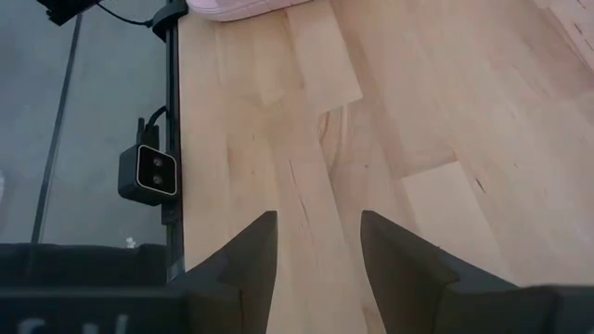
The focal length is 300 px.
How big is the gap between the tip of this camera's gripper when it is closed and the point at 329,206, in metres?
0.129

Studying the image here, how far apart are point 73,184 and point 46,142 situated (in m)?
0.573

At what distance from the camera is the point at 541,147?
0.192m

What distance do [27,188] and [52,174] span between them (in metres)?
0.245

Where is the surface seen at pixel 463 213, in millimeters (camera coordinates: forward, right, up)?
(197, 113, -29)

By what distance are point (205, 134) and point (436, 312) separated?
29.2 centimetres

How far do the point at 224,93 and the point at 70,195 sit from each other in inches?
77.41

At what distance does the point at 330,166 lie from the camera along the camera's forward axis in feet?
0.810

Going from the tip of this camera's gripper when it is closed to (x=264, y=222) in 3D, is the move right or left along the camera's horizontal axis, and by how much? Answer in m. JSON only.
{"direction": "left", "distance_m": 0.019}

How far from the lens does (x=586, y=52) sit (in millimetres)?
200

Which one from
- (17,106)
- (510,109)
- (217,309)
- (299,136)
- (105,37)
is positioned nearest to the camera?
(217,309)

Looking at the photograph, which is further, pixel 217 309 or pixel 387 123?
pixel 387 123

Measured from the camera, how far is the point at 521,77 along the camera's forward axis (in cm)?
21.0

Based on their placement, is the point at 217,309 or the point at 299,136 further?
the point at 299,136

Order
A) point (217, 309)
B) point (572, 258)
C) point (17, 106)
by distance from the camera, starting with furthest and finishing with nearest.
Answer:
point (17, 106)
point (572, 258)
point (217, 309)

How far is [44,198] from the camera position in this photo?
1.907 metres

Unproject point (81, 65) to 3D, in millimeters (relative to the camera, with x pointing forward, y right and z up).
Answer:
(2291, -1622, 800)

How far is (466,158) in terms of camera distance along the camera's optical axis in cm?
20.7

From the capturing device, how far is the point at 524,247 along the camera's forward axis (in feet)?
0.585

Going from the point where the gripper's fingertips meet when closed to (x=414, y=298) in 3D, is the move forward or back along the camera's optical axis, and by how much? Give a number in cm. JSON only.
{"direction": "back", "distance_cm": 4.0}

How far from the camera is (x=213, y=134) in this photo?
313mm

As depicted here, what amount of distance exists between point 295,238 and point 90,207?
185.8 cm

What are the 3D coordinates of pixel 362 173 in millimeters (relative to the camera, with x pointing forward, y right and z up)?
(234, 54, -3)

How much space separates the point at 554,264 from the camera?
170 mm

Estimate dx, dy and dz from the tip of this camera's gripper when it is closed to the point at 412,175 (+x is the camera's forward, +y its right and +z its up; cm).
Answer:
(10.9, 7.6, 1.4)

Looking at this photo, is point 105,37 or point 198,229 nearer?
point 198,229

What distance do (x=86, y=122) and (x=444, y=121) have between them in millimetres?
2328
